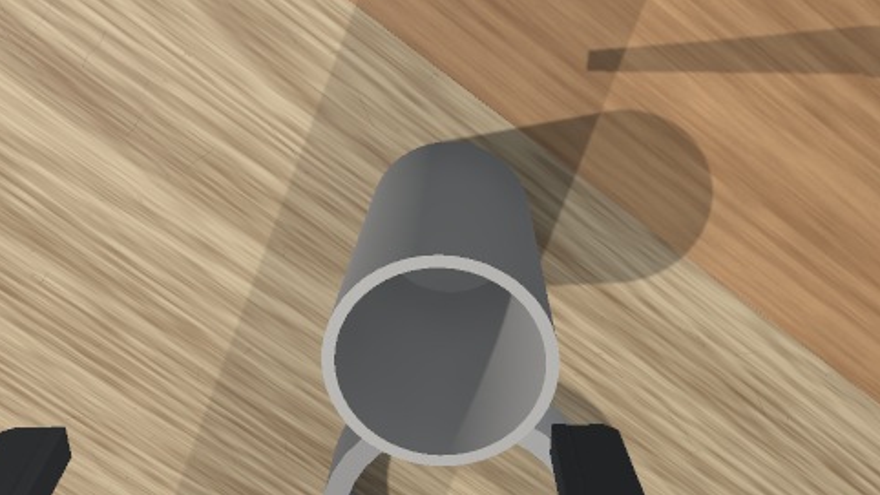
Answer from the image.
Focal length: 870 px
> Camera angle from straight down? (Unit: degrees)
23
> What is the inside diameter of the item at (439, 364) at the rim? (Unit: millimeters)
47
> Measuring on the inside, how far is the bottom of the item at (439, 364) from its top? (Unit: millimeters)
84
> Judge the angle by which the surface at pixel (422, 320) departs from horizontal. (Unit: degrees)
89
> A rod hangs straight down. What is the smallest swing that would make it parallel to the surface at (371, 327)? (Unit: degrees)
1
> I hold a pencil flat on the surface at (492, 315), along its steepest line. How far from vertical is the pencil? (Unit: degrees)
1
